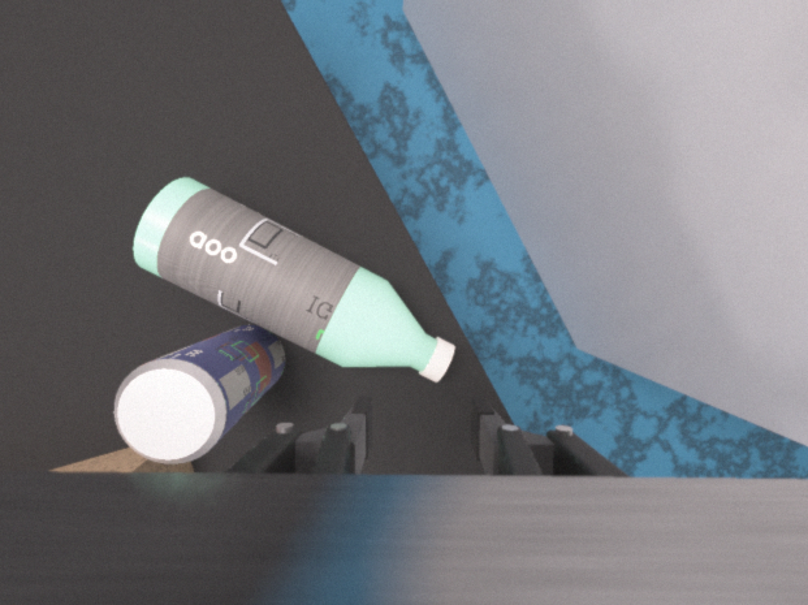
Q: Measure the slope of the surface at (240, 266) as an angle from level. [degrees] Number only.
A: 2
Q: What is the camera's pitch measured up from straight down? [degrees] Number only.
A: 5
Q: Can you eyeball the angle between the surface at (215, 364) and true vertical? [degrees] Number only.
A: 0
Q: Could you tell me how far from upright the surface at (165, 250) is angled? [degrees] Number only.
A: 71
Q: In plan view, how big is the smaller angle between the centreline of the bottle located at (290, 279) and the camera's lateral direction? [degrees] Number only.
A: 28
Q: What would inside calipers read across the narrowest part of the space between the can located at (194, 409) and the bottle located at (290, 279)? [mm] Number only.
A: 8
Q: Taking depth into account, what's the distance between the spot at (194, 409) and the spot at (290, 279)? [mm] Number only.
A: 96
